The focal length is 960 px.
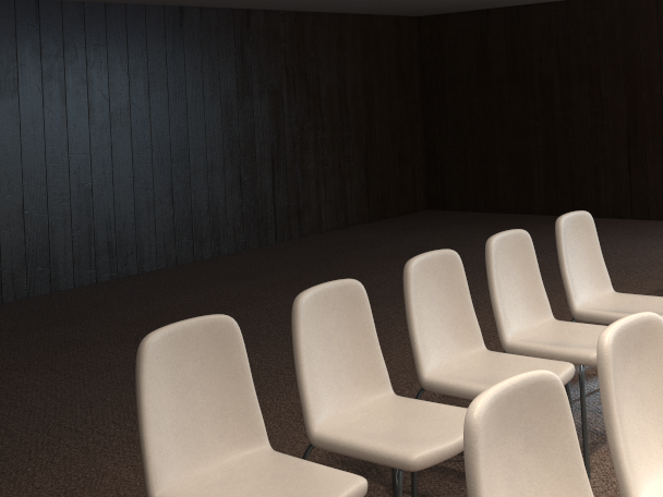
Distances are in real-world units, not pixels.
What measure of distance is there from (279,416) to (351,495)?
2140 mm

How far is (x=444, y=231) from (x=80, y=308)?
13.5 feet

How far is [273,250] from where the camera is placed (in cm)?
986

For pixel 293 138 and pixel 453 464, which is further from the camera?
pixel 293 138

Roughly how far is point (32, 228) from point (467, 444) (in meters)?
6.80

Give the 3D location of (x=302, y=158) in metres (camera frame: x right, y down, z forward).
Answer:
(-0.32, -0.97, 10.47)

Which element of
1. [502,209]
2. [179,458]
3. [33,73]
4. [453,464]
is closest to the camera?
[179,458]

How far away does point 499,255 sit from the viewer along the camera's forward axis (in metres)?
4.21

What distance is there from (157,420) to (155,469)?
5.1 inches

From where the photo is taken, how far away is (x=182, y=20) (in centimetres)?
915

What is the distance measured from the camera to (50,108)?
27.0 feet

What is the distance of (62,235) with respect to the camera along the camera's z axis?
846 cm

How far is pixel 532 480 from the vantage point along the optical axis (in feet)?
7.33

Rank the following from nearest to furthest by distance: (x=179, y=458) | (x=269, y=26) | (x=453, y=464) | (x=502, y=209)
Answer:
1. (x=179, y=458)
2. (x=453, y=464)
3. (x=269, y=26)
4. (x=502, y=209)

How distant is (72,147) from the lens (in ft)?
27.7

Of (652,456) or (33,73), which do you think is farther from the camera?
(33,73)

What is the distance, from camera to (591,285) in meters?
4.76

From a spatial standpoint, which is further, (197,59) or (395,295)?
(197,59)

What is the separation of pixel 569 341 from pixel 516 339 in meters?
0.23

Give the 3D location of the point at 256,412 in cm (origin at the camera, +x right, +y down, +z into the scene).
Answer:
(-22, 49, 311)

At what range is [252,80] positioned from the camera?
9.85m

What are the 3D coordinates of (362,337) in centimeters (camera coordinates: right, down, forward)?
(11, 31, 349)

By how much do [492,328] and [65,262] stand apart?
4.01 metres
